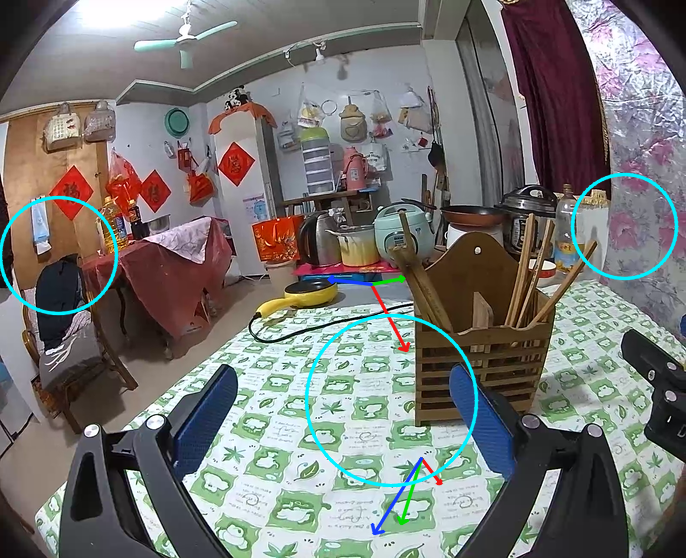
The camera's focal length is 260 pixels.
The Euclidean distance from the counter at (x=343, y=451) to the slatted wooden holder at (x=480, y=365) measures 16 cm.
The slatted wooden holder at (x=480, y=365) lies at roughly 23 cm from the camera.
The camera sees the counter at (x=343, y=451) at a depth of 24 cm.
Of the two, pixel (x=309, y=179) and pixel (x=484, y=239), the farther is pixel (x=309, y=179).
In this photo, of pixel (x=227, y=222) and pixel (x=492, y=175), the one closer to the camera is pixel (x=492, y=175).
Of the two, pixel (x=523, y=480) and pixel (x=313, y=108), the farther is pixel (x=313, y=108).
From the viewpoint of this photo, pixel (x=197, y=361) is 136 cm away.
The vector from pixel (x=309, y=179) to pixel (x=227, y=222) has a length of 116 cm.
